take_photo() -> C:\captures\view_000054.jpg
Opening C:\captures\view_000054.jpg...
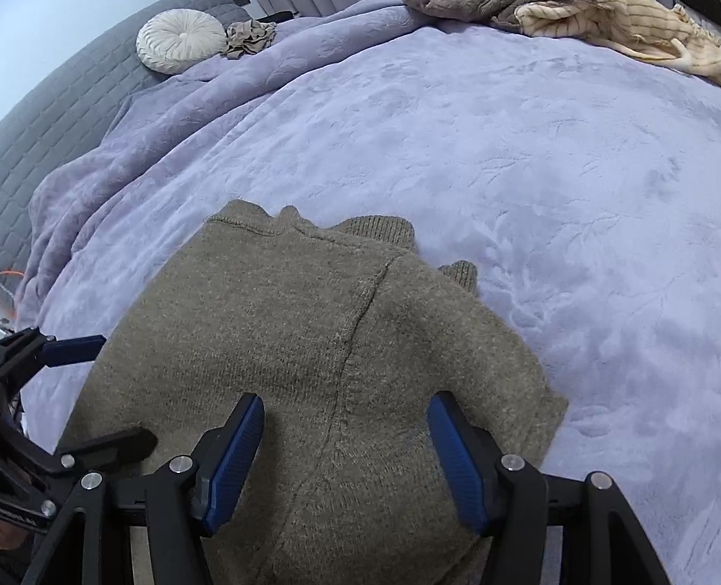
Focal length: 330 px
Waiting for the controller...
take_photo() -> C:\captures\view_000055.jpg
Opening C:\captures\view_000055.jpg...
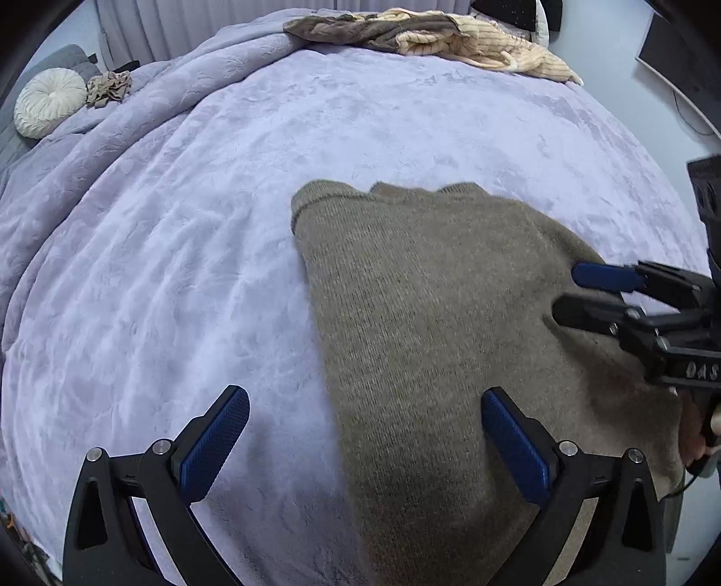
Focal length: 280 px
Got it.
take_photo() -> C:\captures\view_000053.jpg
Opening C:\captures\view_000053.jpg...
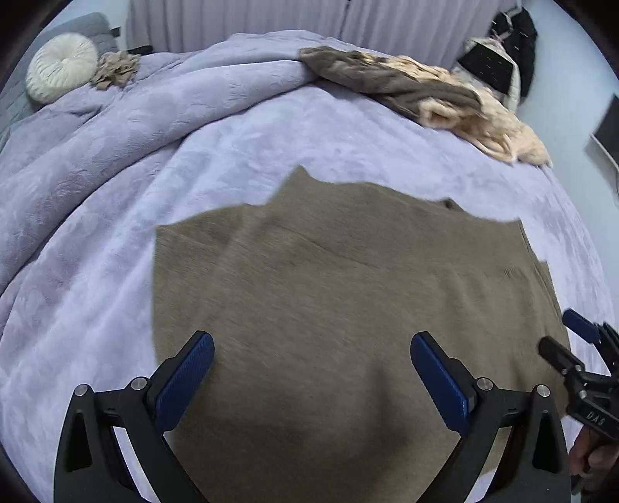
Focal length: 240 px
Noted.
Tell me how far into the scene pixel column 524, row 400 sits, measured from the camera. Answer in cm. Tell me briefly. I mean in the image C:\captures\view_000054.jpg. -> About 9.5 centimetres.
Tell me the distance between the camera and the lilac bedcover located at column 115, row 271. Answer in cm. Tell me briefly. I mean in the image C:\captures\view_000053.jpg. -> It's 16.2 centimetres away.
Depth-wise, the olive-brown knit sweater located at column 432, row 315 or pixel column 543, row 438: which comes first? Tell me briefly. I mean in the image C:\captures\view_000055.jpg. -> That would be pixel column 543, row 438.
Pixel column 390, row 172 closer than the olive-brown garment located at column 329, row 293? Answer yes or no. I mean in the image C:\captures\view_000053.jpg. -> no
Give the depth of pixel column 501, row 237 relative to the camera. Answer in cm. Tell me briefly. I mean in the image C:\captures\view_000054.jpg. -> The camera is 16.9 centimetres from pixel column 501, row 237.
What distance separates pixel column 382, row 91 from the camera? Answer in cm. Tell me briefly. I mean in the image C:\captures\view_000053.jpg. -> Around 36.3 centimetres.
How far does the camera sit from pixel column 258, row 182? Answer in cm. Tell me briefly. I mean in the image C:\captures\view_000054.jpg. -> It's 29.3 centimetres away.
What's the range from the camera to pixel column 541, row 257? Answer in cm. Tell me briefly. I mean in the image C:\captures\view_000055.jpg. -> Around 14.1 centimetres.
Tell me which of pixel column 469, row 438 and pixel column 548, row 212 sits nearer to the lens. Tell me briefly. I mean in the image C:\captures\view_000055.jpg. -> That would be pixel column 469, row 438.
